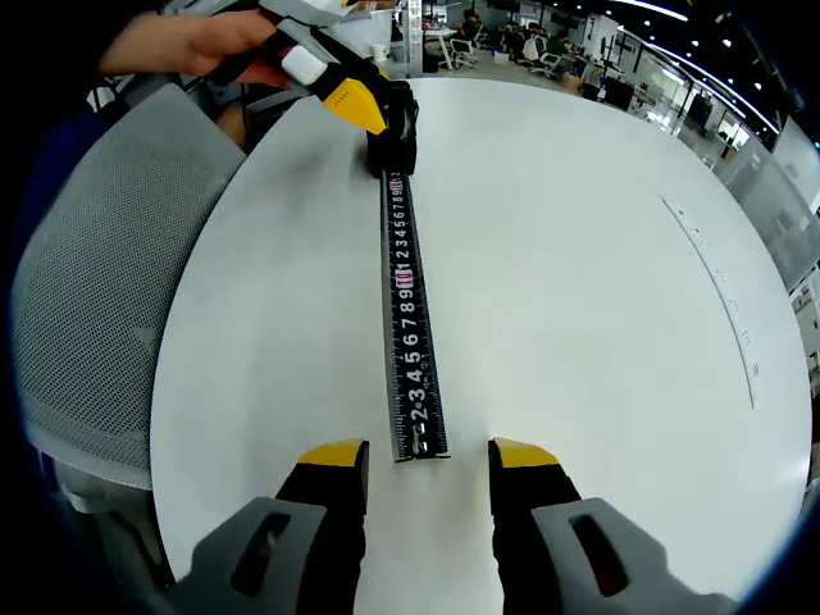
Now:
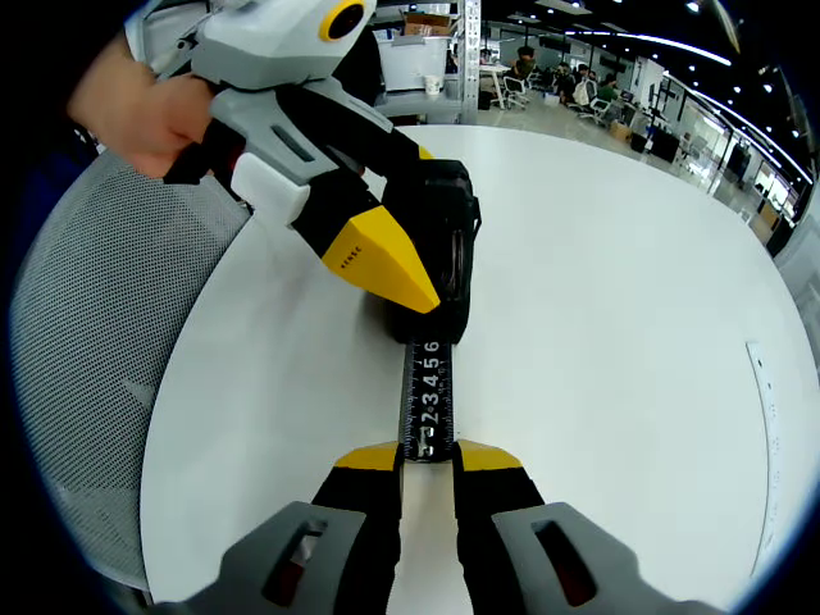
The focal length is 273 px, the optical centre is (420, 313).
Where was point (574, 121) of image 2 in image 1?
[525, 75]
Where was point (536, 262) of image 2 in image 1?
[462, 143]
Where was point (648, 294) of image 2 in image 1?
[554, 157]
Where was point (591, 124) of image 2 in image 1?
[542, 78]
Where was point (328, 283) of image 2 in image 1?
[324, 169]
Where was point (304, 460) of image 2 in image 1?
[320, 249]
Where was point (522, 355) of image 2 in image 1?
[456, 180]
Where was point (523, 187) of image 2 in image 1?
[455, 110]
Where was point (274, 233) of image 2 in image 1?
[275, 158]
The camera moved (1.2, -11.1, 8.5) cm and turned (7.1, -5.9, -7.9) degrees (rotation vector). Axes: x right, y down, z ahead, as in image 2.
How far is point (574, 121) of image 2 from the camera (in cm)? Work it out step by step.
Same point in image 1: (525, 75)
Lens distortion: too large to triangulate
Estimated depth: about 307.1 cm
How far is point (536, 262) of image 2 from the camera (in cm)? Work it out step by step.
Same point in image 1: (462, 143)
Lens distortion: too large to triangulate
Estimated depth: about 19.4 cm
